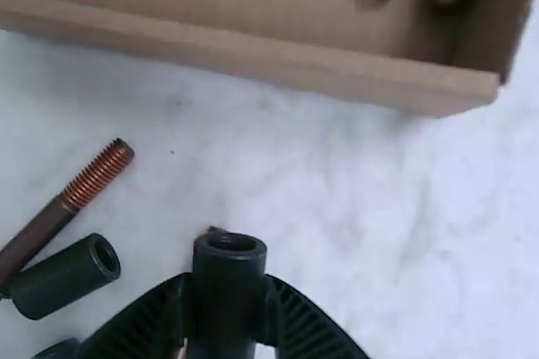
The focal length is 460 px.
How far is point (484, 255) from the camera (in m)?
0.15
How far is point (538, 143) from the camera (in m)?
0.15
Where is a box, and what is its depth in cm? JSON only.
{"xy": [206, 54], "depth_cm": 12.5}
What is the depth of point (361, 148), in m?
0.15
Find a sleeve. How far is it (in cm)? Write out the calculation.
Location: (226, 326)
Opposite edges: (192, 304), (262, 308)
Span in pixels = sqrt((262 - 192)^2 + (308 - 304)^2) = 70 px
Actual span: about 1.9 cm
Distance from the camera = focal length * actual span / span in pixels = 460 * 1.9 / 70 = 12.5 cm
